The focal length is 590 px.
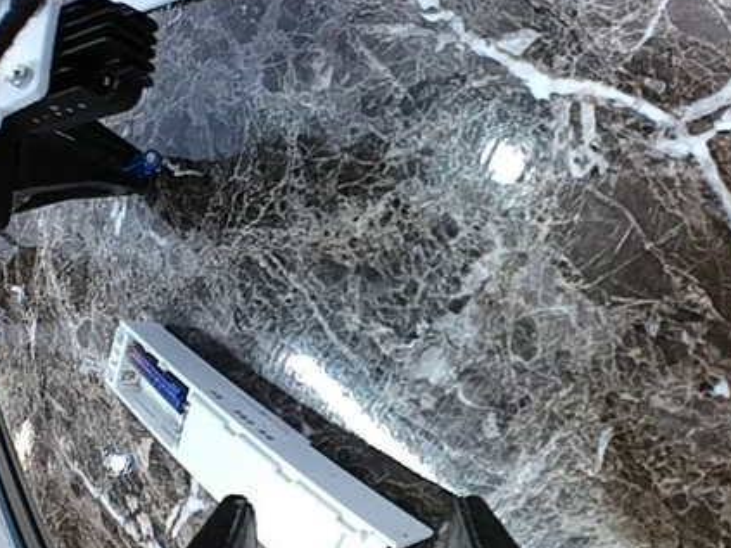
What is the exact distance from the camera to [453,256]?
0.165 m

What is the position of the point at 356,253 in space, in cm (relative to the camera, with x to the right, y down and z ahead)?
(-0.3, -0.7, 18.6)

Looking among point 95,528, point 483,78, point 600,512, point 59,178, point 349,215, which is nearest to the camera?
point 600,512

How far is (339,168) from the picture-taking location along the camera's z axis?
0.195 meters

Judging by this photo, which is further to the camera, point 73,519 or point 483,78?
point 73,519

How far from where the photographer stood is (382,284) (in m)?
0.178

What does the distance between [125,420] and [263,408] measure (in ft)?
0.328

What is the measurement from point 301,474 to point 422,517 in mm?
36

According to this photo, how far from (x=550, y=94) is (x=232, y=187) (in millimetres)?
131

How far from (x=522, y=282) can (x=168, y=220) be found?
0.551ft

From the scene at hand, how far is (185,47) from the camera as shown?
0.270 meters

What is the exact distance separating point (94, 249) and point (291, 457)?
19.2 cm

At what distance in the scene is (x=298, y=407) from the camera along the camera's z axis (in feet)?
0.633

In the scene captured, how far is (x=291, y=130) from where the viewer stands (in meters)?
0.213

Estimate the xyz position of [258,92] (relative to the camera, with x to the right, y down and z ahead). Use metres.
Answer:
(-0.043, -0.073, 0.228)

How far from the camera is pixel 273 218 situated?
0.212m

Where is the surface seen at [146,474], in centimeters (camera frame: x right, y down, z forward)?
(-9.6, 9.0, 24.2)

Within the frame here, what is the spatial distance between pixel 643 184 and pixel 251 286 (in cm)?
13.9

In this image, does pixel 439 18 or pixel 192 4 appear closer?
pixel 439 18

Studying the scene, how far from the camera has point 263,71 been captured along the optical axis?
229mm

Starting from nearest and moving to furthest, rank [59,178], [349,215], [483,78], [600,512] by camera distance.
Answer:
[600,512] → [483,78] → [349,215] → [59,178]

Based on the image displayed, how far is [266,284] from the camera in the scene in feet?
0.685
